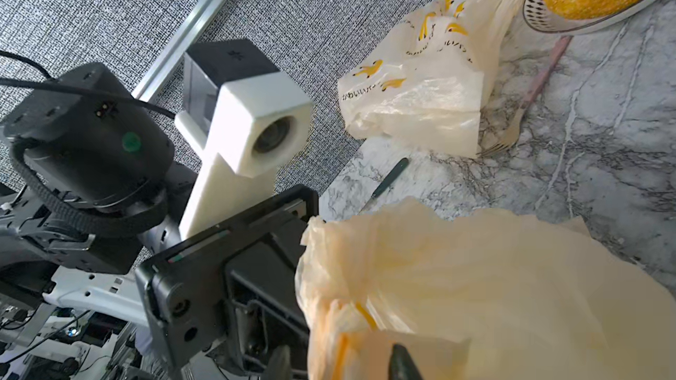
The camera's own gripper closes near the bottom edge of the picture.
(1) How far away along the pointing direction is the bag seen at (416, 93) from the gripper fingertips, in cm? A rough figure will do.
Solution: 43 cm.
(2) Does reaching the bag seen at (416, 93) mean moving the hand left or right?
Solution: It's right for the bag seen at (416, 93).
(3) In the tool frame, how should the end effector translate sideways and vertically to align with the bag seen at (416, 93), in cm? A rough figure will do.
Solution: It's 10 cm to the right and 4 cm down in the gripper's frame.
